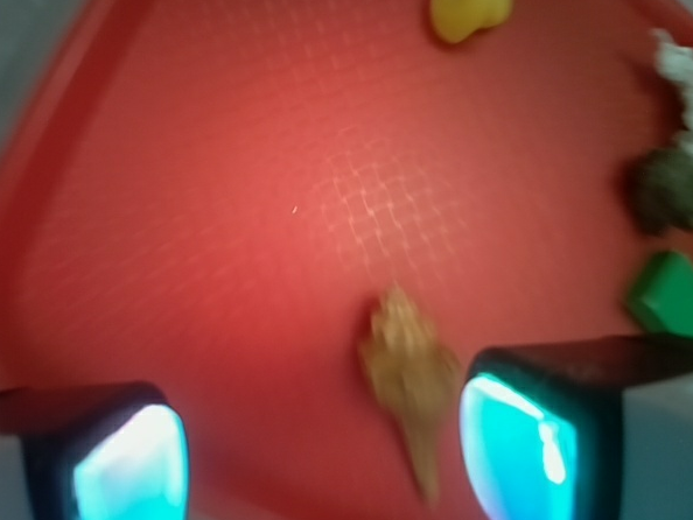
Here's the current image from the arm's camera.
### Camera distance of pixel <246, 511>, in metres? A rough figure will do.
~0.13 m

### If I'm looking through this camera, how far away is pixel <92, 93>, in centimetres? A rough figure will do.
~14 cm

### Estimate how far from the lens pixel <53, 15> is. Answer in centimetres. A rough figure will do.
~14 cm

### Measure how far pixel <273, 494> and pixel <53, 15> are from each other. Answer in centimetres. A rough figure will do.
~21 cm

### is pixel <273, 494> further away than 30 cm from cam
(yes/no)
No

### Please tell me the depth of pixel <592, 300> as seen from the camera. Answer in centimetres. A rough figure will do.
~16 cm

